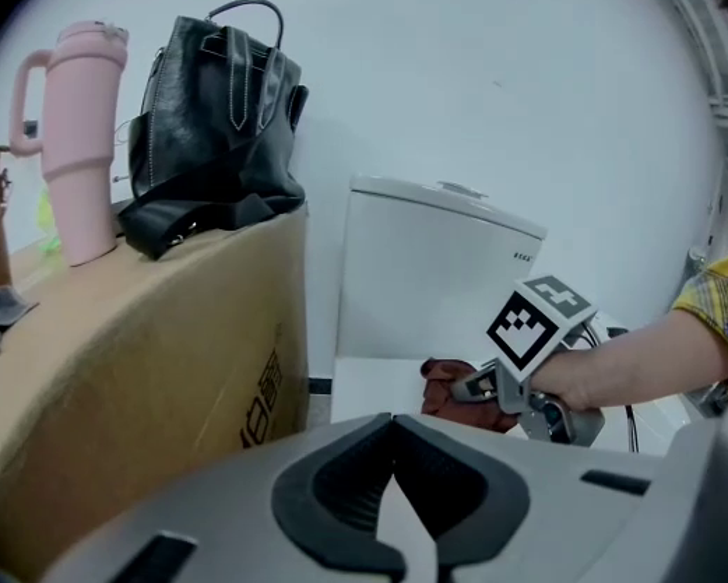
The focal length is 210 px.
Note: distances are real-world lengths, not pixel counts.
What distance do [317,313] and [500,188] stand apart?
0.60 metres

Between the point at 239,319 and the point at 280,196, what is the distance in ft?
0.68

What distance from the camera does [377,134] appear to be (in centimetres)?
41.6

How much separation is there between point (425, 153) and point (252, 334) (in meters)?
0.49

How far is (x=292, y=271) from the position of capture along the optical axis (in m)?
0.42

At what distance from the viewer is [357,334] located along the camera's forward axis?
0.38 metres

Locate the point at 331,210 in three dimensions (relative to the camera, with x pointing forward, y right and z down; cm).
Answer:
(48.4, -7.6, -18.8)

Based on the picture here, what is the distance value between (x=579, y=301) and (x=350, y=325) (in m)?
0.33

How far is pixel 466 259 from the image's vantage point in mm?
318

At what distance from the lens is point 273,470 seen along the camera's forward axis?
2.13 inches

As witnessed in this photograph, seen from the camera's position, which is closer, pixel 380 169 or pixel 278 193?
pixel 278 193

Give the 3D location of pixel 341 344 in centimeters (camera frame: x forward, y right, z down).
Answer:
(39.1, -4.3, 10.0)

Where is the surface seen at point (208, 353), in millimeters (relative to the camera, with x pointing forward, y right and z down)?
(152, -128, 47)

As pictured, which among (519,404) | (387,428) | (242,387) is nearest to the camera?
(387,428)

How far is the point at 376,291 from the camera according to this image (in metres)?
0.34

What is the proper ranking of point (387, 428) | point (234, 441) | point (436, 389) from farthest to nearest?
1. point (436, 389)
2. point (234, 441)
3. point (387, 428)

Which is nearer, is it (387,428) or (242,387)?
(387,428)

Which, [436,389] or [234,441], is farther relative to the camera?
[436,389]

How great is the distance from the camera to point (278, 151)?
0.974 ft

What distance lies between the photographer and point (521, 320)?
0.481 feet

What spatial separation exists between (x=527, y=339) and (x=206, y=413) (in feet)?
0.90

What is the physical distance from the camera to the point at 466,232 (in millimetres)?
299

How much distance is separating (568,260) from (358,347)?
2.532 ft
